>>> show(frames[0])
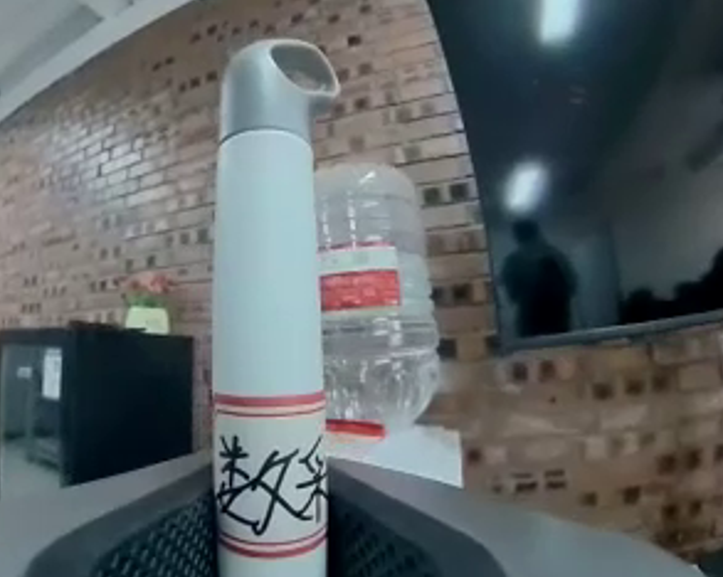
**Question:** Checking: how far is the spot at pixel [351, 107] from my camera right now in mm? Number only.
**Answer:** 1059

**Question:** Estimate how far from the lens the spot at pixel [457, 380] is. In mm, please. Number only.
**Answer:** 901

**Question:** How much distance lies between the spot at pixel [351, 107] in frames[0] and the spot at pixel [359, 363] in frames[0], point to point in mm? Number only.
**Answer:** 821

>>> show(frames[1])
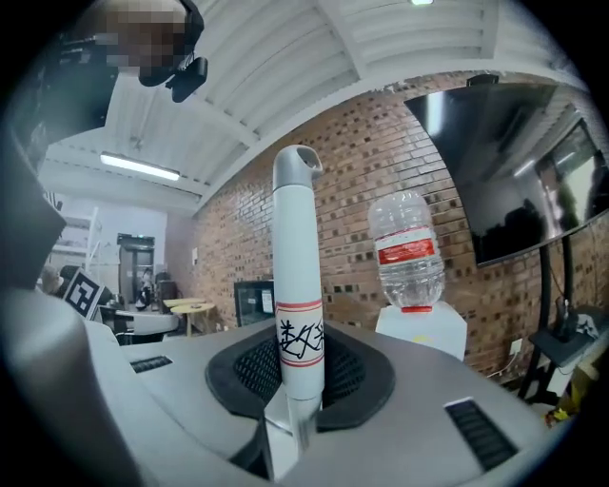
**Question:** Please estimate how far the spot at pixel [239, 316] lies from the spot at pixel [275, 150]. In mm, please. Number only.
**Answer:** 1672

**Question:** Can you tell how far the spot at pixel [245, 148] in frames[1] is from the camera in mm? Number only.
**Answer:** 1968

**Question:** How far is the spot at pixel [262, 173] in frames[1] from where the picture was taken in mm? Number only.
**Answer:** 1553

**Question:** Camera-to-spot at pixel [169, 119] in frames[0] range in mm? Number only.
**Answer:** 1234

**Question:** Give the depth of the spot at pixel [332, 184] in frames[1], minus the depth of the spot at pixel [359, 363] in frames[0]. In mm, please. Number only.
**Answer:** 480

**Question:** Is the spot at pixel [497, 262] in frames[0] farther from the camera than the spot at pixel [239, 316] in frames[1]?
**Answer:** no

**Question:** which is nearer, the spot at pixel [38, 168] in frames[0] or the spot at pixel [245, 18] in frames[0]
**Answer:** spot at pixel [245, 18] in frames[0]

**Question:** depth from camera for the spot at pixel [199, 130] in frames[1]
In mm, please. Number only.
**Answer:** 1464

